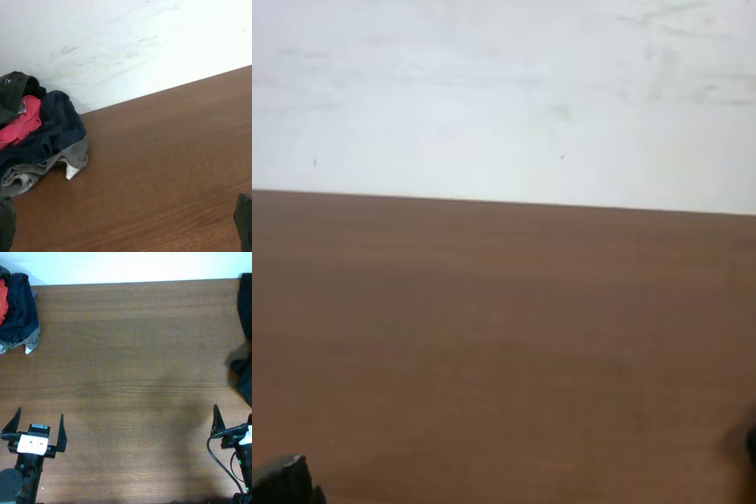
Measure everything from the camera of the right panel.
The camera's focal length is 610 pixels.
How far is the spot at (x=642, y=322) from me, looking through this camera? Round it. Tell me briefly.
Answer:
Measured from the camera, the spot at (x=642, y=322) is 43 cm away.
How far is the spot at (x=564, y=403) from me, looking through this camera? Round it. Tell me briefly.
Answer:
Measured from the camera, the spot at (x=564, y=403) is 36 cm away.
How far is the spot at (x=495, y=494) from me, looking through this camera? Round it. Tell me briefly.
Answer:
Measured from the camera, the spot at (x=495, y=494) is 31 cm away.
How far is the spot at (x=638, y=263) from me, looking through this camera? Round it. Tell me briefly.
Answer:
Measured from the camera, the spot at (x=638, y=263) is 51 cm away.
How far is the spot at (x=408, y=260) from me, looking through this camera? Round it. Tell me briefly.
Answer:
Measured from the camera, the spot at (x=408, y=260) is 54 cm away.
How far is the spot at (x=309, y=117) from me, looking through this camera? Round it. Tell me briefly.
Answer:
Measured from the camera, the spot at (x=309, y=117) is 65 cm away.
